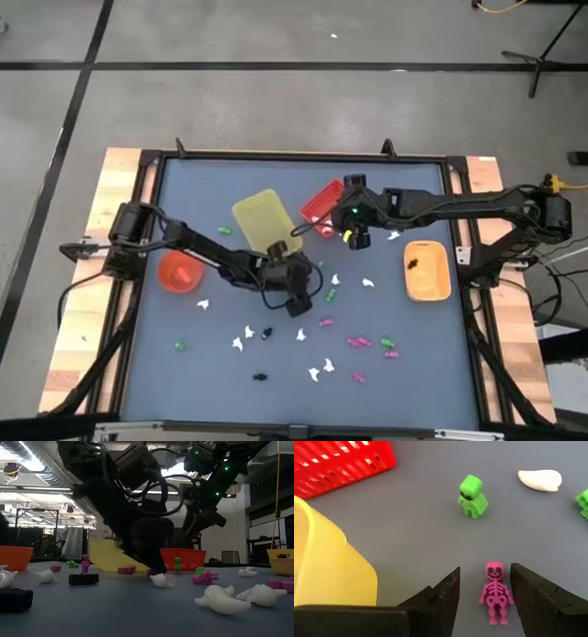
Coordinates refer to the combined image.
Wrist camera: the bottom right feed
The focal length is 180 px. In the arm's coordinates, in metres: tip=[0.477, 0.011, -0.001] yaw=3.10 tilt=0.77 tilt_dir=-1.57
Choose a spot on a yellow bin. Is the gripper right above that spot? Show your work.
Yellow bin: pixel (322, 566)
Where the gripper would land: (480, 573)
Gap right in the image ≈ -0.062 m
Gap up in the image ≈ -0.009 m (measured parallel to the ground, though from here the point appears above the landing spot)
Image right, in the arm's axes = (cos(yaw), sin(yaw)) = (cos(3.10), sin(3.10)) = (-0.999, 0.042)
Image up, in the arm's axes = (-sin(yaw), cos(yaw)) = (-0.042, -0.999)
Move = gap right · image right + gap up · image up = -0.062 · (-0.999, 0.042) + (-0.009) · (-0.042, -0.999) = (0.062, 0.006) m
New position = tip + move = (0.477, 0.011) + (0.062, 0.006) = (0.539, 0.017) m
Length of the move = √(0.062² + 0.006²) = 0.062 m
Lined up (within 0.02 m)? 0.062 ≥ 0.02, so no
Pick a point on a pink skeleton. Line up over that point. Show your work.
Pink skeleton: pixel (495, 592)
Where the gripper would land: (480, 573)
Gap right in the image ≈ 0.008 m
Gap up in the image ≈ -0.014 m
Image right, in the arm's axes = (cos(yaw), sin(yaw)) = (cos(3.10), sin(3.10)) = (-0.999, 0.042)
Image up, in the arm's axes = (-sin(yaw), cos(yaw)) = (-0.042, -0.999)
Move = gap right · image right + gap up · image up = 0.008 · (-0.999, 0.042) + (-0.014) · (-0.042, -0.999) = (-0.007, 0.014) m
New position = tip + move = (0.477, 0.011) + (-0.007, 0.014) = (0.470, 0.025) m
Length of the move = √((-0.007)² + 0.014²) = 0.016 m
Lined up before the move (within 0.02 m)? 0.016 < 0.02, so yes
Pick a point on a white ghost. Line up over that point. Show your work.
White ghost: pixel (539, 480)
Where the gripper would land: (480, 573)
Gap right in the image ≈ 0.043 m
Gap up in the image ≈ 0.062 m
Image right, in the arm's axes = (cos(yaw), sin(yaw)) = (cos(3.10), sin(3.10)) = (-0.999, 0.042)
Image up, in the arm's axes = (-sin(yaw), cos(yaw)) = (-0.042, -0.999)
Move = gap right · image right + gap up · image up = 0.043 · (-0.999, 0.042) + 0.062 · (-0.042, -0.999) = (-0.046, -0.060) m
New position = tip + move = (0.477, 0.011) + (-0.046, -0.060) = (0.431, -0.049) m
Length of the move = √((-0.046)² + (-0.060)²) = 0.076 m
Lined up before the move (within 0.02 m)? 0.076 ≥ 0.02, so no
